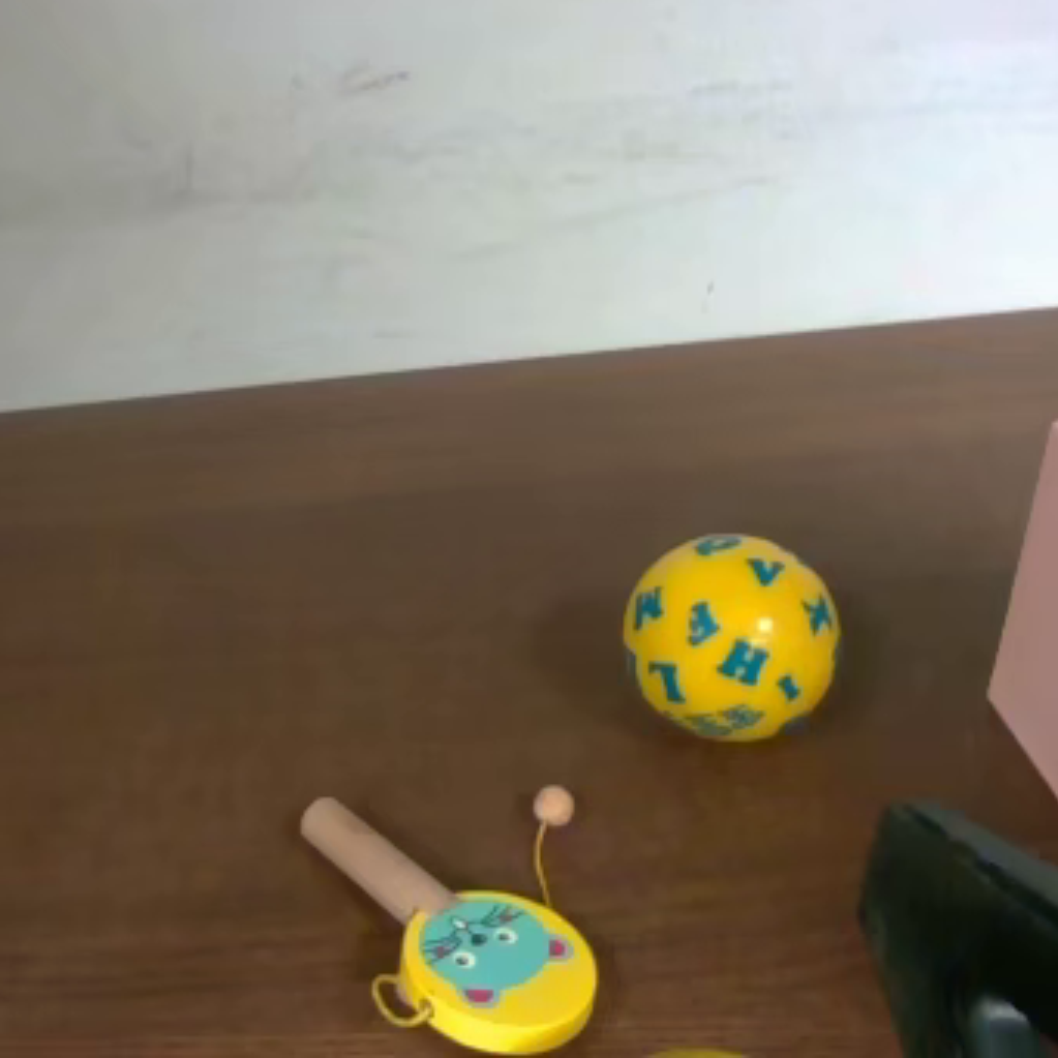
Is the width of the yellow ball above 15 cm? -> No.
